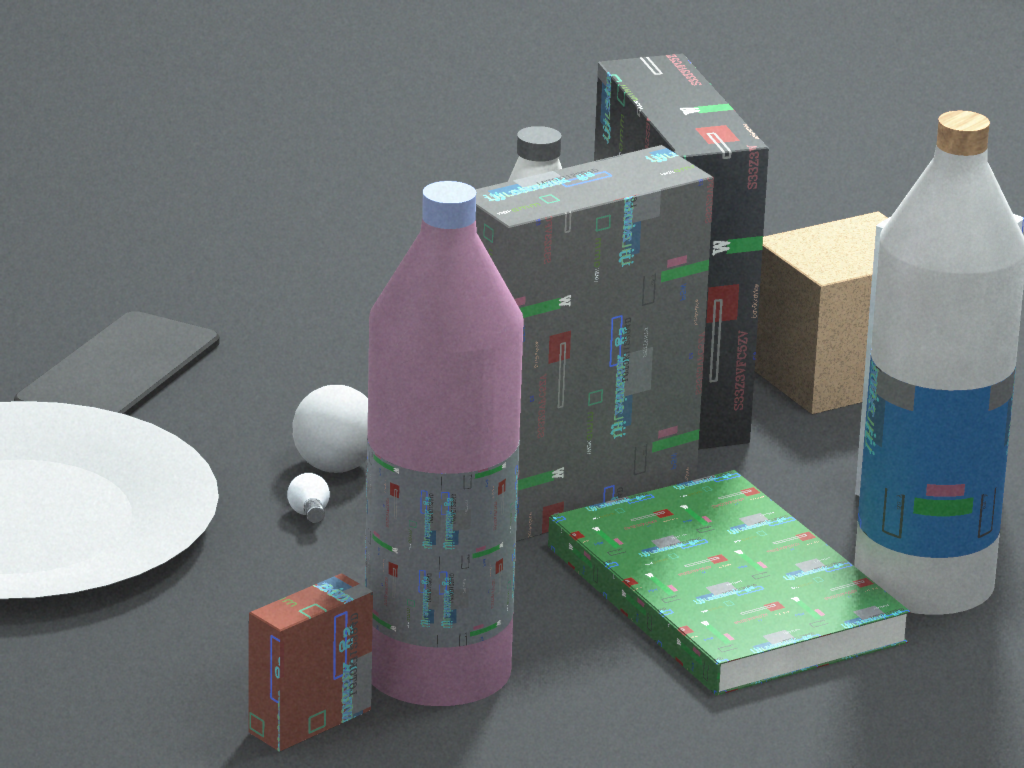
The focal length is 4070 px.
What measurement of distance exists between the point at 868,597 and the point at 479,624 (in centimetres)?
25.7

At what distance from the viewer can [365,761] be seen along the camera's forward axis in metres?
2.335

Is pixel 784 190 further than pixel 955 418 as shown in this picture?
Yes

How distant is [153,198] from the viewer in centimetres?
301.4

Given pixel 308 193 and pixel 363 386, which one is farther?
pixel 308 193

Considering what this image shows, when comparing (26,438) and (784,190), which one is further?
(784,190)

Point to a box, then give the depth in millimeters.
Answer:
[310, 661], 2331 millimeters

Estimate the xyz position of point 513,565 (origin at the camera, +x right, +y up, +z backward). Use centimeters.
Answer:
(0.1, -10.6, -238.8)

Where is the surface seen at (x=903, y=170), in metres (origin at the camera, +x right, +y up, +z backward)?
(0.298, 0.162, -3.100)

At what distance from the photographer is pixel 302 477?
101.63 inches

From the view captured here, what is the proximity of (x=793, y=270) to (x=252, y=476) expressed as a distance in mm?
390

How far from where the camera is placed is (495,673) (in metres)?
2.400

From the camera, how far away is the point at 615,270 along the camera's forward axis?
8.275 feet

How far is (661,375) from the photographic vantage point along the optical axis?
2.579m

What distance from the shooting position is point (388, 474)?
2.335 meters

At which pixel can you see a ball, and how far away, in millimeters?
(332, 428), 2608 millimeters

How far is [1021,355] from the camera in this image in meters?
2.825

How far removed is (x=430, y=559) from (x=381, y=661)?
8.4cm

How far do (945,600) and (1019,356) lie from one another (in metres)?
0.368
